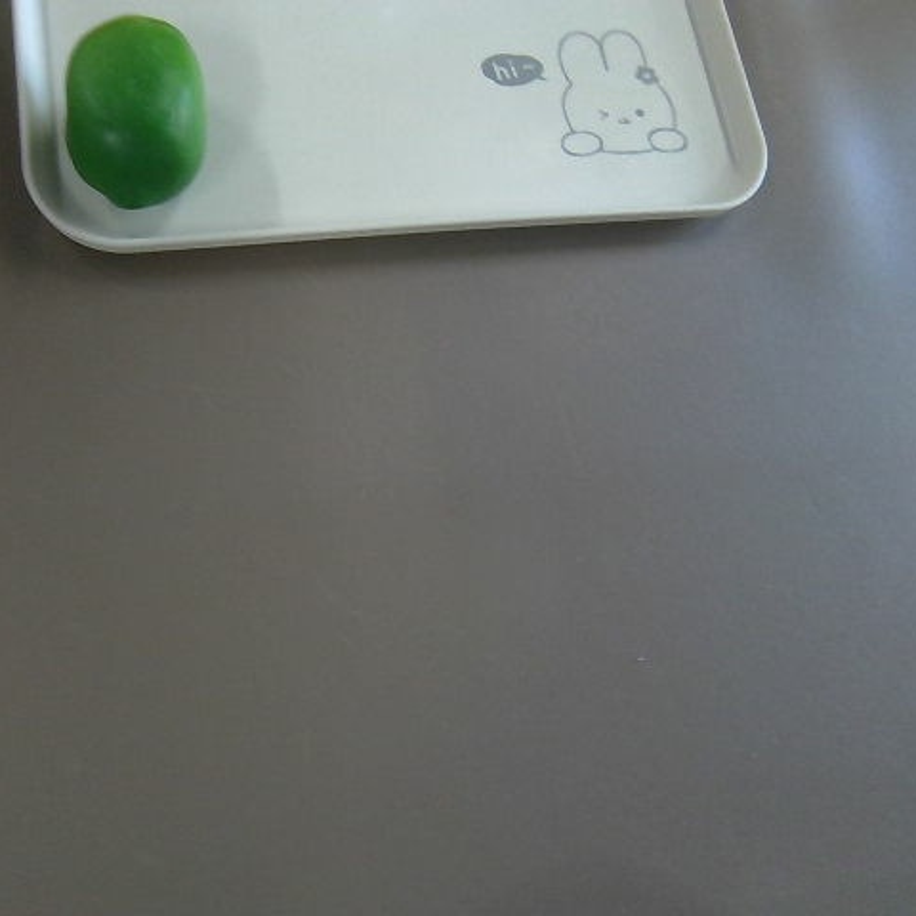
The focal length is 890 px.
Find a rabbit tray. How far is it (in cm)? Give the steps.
Location: (367, 115)
Endpoints: (21, 125), (758, 125)
Size in the image = 758 − 21 = 737 px
Physical size ≈ 30.9 cm
Distance from the camera = focal length × physical size / size in the image = 890 × 30.9 / 737 = 37.3 cm
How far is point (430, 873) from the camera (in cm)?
29.6
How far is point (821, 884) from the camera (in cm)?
31.9
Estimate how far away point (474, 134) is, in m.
0.371
